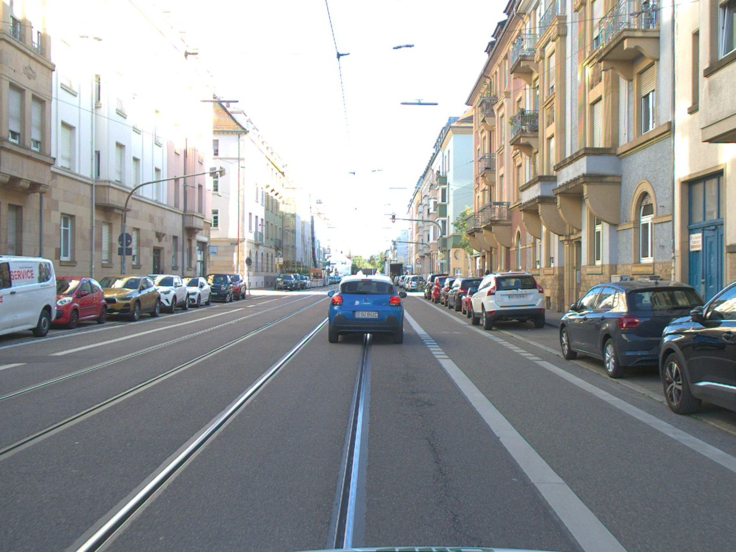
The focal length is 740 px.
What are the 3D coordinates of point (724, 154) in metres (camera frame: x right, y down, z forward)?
(7.76, -2.52, 15.88)

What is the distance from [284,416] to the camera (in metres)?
8.06

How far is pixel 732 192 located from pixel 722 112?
8.07 feet

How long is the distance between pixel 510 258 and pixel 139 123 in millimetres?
21279

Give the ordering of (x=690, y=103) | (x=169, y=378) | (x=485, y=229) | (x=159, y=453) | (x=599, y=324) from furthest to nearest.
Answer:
(x=485, y=229)
(x=690, y=103)
(x=599, y=324)
(x=169, y=378)
(x=159, y=453)

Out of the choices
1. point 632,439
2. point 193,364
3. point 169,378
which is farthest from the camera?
point 193,364

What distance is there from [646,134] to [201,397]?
15.3 meters

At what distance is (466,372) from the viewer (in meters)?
11.8

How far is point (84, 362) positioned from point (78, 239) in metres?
19.9

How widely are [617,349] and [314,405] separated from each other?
17.5 ft

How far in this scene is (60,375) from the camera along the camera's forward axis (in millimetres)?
11602

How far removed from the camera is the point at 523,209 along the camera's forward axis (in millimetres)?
32332

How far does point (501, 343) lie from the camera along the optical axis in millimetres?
17388

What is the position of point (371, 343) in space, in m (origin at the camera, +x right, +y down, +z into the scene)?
(0.09, 1.45, 16.66)

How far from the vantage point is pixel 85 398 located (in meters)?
9.60

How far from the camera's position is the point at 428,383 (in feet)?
34.4

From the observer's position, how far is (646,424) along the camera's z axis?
7.86 m

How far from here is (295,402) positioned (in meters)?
8.92

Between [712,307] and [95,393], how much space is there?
7619mm

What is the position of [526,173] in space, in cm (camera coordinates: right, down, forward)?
(788, -487, 3661)

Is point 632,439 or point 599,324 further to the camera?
point 599,324

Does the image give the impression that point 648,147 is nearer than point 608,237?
Yes

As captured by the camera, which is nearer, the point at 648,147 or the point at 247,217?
the point at 648,147
